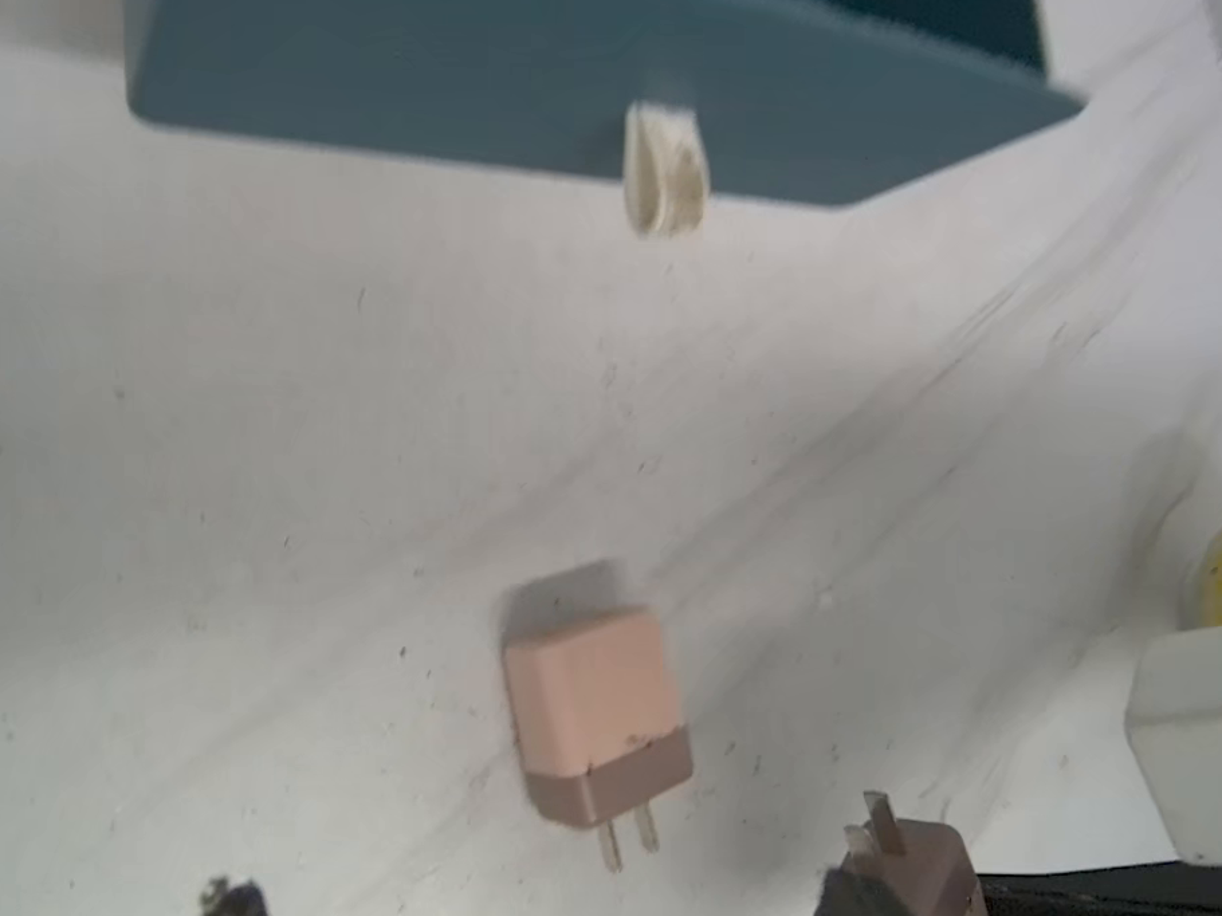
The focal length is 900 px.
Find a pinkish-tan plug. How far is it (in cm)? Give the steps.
Position in the image: (590, 688)
Edges: (523, 762), (683, 726)
Span in pixels = sqrt((683 - 523)**2 + (762 - 726)**2) = 164 px
Actual span ~ 4.5 cm
Depth = focal length * actual span / span in pixels = 900 * 4.5 / 164 = 24.7 cm
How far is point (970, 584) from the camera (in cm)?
36.6
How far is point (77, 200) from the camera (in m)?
0.21
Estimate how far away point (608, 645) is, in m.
0.24
